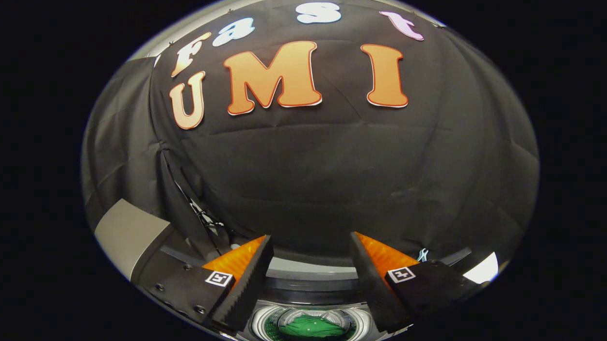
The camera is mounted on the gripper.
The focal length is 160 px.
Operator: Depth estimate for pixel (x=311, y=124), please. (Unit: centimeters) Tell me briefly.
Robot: Depth: 55.0cm.
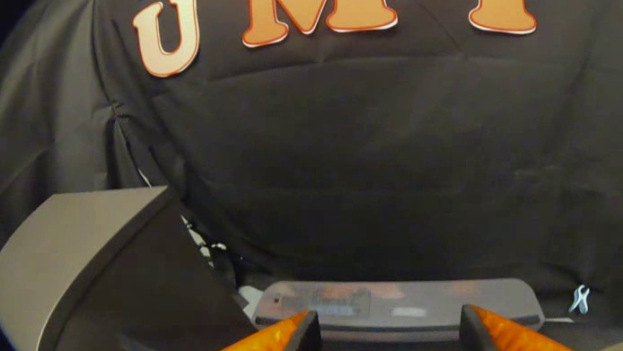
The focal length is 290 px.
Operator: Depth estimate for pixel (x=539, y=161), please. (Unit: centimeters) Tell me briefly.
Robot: Depth: 60.0cm.
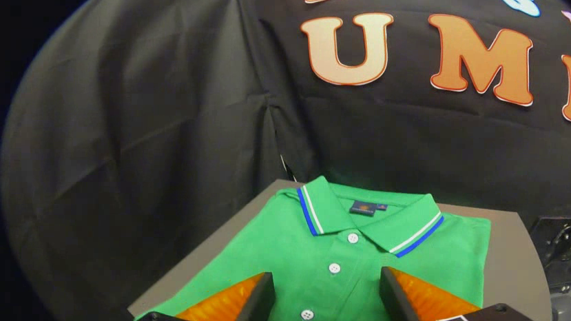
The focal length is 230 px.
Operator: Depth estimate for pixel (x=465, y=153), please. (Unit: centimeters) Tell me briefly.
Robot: Depth: 62.7cm.
